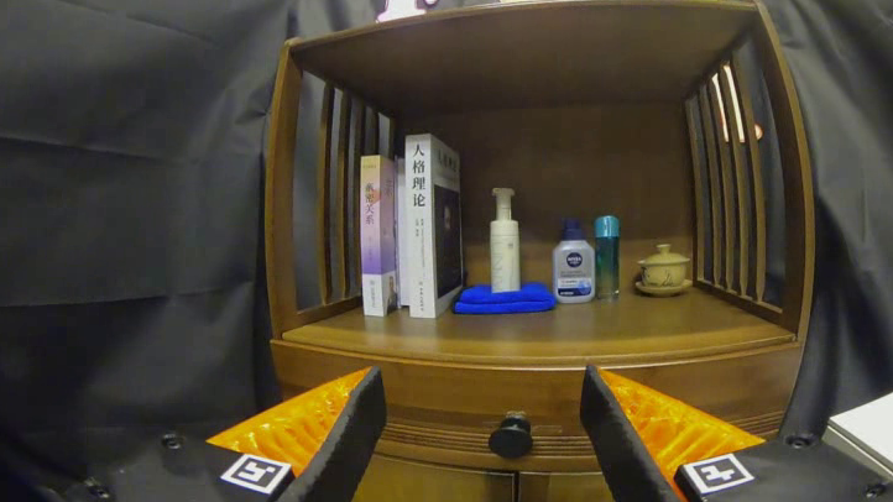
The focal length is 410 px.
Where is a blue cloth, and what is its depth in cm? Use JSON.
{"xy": [479, 301], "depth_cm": 52.4}
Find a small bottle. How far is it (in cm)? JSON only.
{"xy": [573, 251], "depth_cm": 56.8}
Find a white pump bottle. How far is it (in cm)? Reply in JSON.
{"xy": [501, 230], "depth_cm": 59.1}
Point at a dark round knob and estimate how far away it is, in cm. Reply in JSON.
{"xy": [512, 437], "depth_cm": 28.0}
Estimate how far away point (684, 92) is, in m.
0.600
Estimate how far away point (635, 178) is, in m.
0.668
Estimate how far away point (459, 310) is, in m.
0.517
